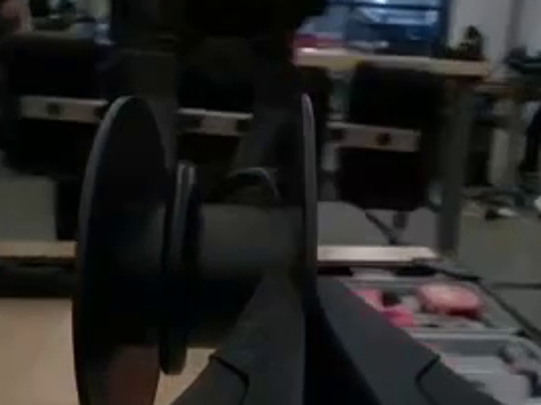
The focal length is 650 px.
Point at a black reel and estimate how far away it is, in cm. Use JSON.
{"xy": [178, 252], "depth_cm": 12.8}
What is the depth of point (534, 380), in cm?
49.2
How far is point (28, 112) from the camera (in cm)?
27.8
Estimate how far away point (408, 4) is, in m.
4.886
